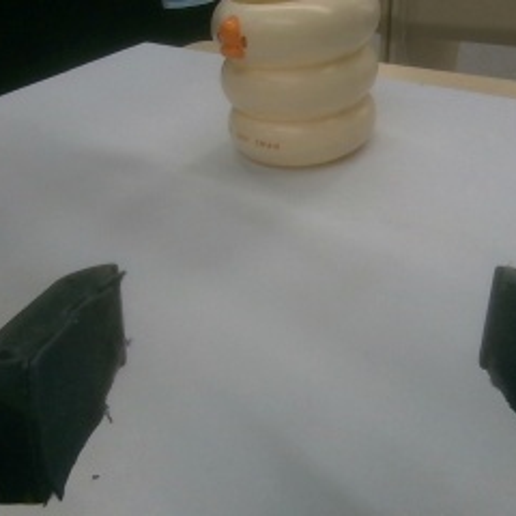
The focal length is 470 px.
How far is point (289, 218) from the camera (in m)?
0.268
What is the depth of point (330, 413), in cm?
17.1
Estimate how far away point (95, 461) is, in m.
0.166
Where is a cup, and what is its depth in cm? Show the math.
Location: (299, 91)
Edge pixels: (222, 83), (373, 83)
Span in the image = 373 - 222 = 151 px
Physical span ~ 9.4 cm
Depth = focal length * physical span / span in the image = 470 * 9.4 / 151 = 29.3 cm
